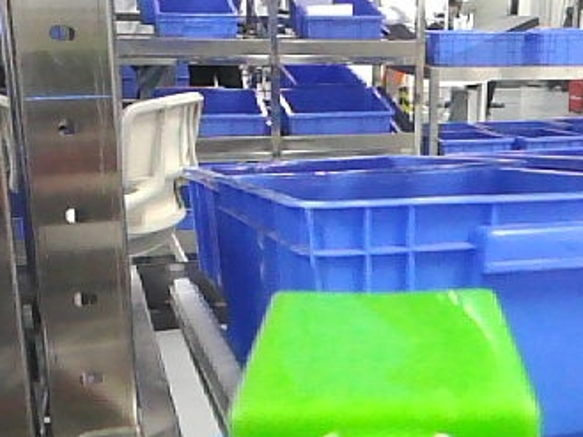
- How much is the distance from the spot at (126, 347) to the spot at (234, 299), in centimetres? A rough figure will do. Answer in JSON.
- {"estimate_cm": 32}
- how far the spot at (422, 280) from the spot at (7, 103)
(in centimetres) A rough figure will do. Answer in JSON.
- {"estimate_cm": 24}
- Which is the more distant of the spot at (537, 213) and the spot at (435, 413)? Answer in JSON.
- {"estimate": "spot at (537, 213)"}
